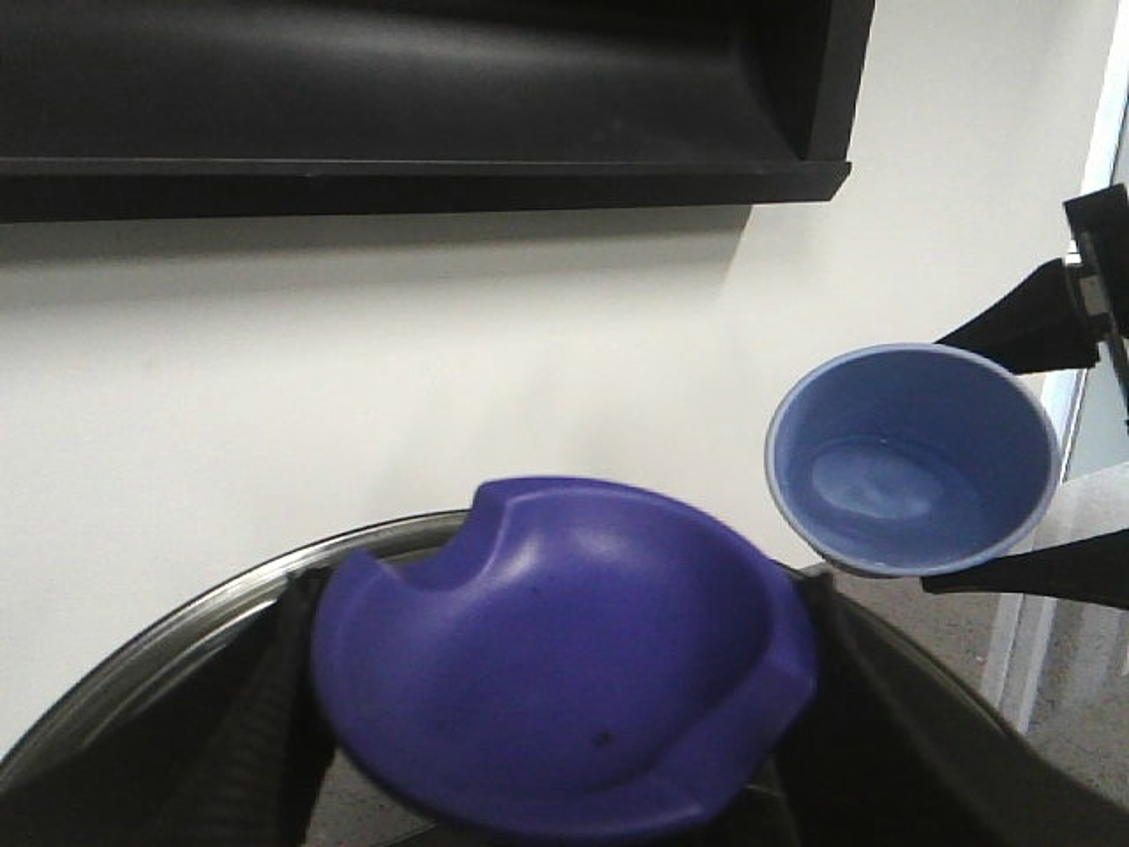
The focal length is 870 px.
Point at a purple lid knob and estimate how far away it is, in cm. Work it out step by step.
Pixel: (586, 671)
Endpoints: (313, 660), (814, 660)
Size in pixels = 814 - 313 = 501 px
True size ~ 5.6 cm
Depth = focal length * true size / size in pixels = 870 * 5.6 / 501 = 9.7 cm
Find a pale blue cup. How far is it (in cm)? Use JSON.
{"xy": [914, 463], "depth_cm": 31.9}
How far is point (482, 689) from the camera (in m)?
0.101
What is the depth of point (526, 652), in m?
0.106
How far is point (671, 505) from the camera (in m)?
0.124
